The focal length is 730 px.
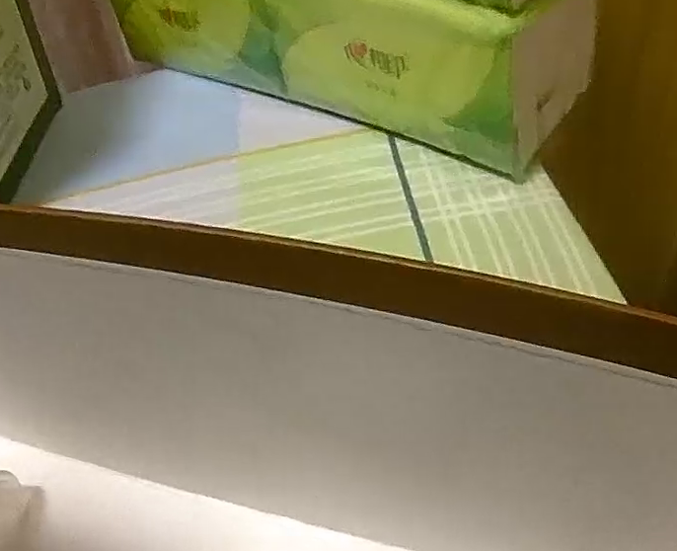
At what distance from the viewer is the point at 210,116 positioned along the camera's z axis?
384 millimetres

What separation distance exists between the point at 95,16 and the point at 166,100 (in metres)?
0.099

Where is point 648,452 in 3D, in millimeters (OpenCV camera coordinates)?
(63, 33, 136)

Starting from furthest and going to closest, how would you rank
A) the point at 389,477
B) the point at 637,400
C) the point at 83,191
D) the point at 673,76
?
the point at 673,76 > the point at 83,191 > the point at 389,477 > the point at 637,400

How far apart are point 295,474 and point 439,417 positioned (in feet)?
0.189

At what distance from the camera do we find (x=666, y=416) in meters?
0.127

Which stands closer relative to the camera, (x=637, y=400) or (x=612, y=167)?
(x=637, y=400)

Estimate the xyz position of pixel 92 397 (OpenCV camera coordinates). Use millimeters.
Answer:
(-70, 33, 198)

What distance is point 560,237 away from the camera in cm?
30.0

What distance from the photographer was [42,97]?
385 mm

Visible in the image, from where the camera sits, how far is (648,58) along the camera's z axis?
1.638 ft

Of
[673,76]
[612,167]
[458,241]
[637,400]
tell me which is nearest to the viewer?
[637,400]

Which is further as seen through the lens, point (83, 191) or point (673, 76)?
point (673, 76)

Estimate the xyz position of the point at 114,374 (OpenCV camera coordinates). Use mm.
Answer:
(-58, 25, 185)

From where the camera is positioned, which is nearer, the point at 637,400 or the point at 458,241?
the point at 637,400

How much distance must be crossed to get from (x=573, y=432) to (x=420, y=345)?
0.036 meters

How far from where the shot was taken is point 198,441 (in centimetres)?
19.8

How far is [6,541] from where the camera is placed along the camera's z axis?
0.212 m

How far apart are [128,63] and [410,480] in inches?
13.92

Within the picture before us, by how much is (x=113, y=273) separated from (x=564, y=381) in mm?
94

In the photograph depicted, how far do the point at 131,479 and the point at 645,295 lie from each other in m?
0.605

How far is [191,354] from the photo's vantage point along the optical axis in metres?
0.167

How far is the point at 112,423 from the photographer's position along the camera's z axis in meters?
0.207
